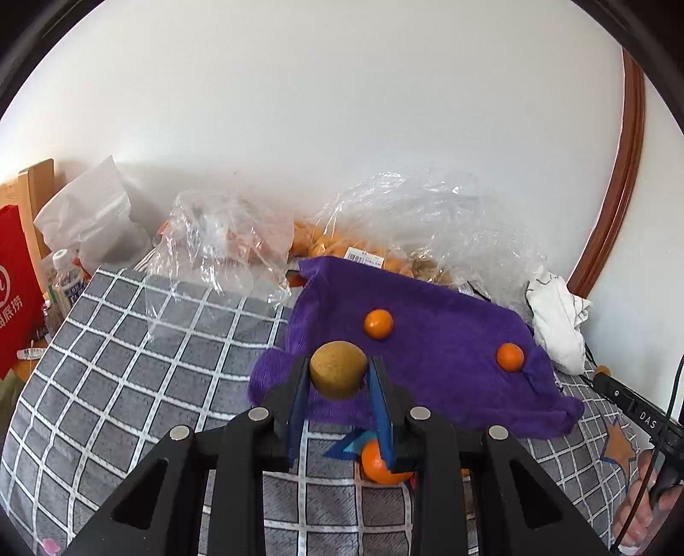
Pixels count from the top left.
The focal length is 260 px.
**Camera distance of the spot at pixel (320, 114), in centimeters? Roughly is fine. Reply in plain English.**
The spot at pixel (320, 114) has a depth from the camera of 35 centimeters.

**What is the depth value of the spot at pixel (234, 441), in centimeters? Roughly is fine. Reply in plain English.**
The spot at pixel (234, 441) lies at roughly 6 centimeters from the camera.

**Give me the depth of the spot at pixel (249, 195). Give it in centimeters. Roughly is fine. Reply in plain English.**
Measured from the camera, the spot at pixel (249, 195) is 43 centimeters away.

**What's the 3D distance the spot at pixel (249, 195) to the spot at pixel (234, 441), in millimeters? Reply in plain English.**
The 3D distance between the spot at pixel (249, 195) and the spot at pixel (234, 441) comes to 447 millimeters.

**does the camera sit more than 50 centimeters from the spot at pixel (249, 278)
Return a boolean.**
False

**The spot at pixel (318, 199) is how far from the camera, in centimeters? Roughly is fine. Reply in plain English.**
The camera is separated from the spot at pixel (318, 199) by 43 centimeters.

